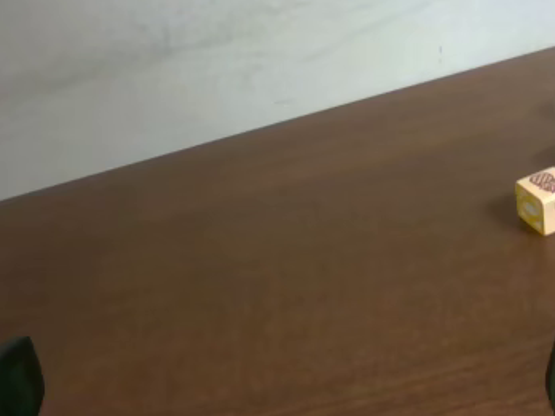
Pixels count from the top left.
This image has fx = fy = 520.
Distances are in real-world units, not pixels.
point-to-point distance the spot at pixel (461, 251)–the spot at pixel (525, 171)	4.1 inches
Euclidean the spot at pixel (53, 51)–the spot at pixel (370, 166)	14.8 inches
the spot at pixel (19, 276)/the spot at pixel (479, 295) closer to camera	the spot at pixel (479, 295)
distance from camera to the spot at pixel (34, 149)	25.3 inches
camera range to the spot at pixel (461, 251)	13.9 inches
